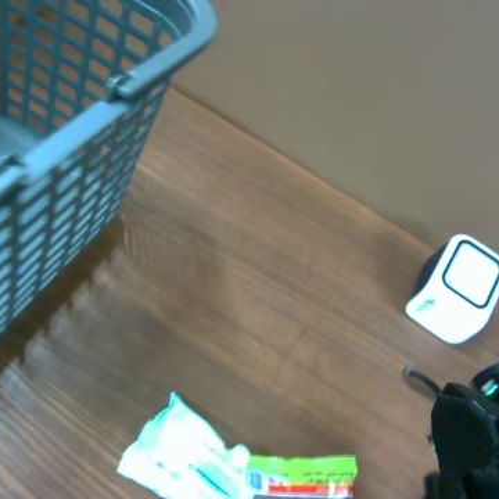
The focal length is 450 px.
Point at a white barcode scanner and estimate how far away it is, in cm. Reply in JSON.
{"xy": [465, 272], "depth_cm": 60.2}
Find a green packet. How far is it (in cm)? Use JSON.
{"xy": [283, 477], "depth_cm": 42.4}
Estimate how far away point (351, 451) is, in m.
0.489
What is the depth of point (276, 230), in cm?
64.6
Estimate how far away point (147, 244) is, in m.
0.563
